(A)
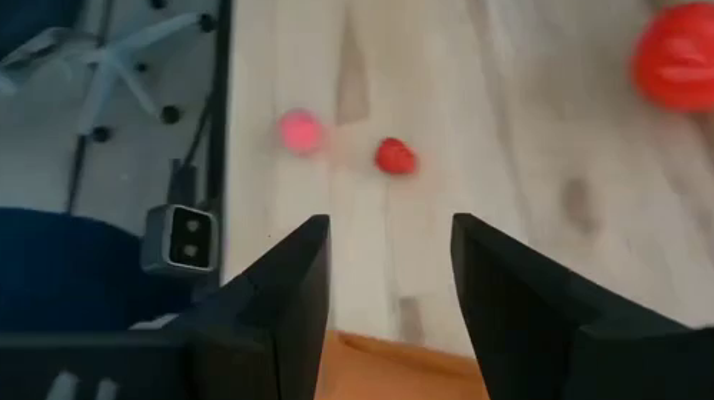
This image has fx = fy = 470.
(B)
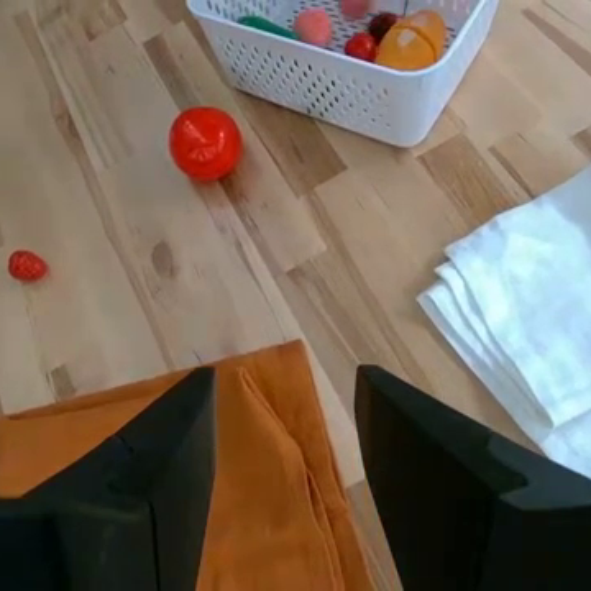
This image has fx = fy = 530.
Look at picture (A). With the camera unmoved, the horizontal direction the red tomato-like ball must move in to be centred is left.
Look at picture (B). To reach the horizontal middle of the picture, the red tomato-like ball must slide right.
